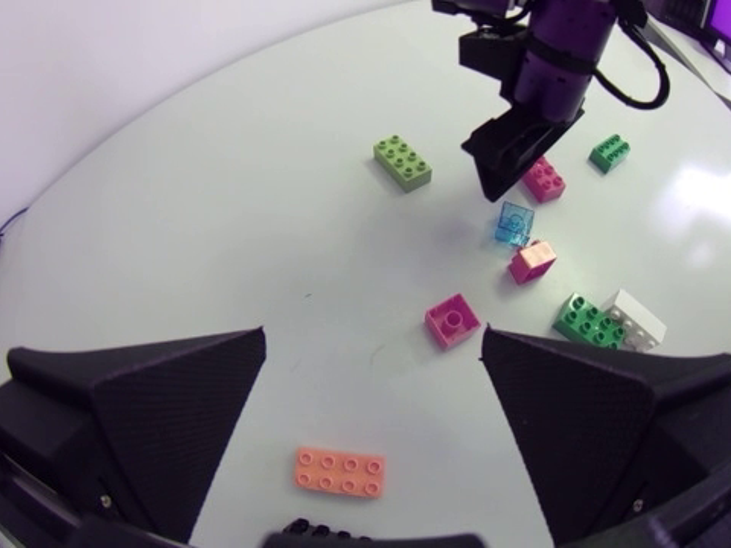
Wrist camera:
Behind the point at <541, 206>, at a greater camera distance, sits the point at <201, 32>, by 12 cm.
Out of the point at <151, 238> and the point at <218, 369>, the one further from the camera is the point at <151, 238>.
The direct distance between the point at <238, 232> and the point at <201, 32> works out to 41 cm.
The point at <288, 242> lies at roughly 32 cm from the camera.
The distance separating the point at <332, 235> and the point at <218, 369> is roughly 25 cm.
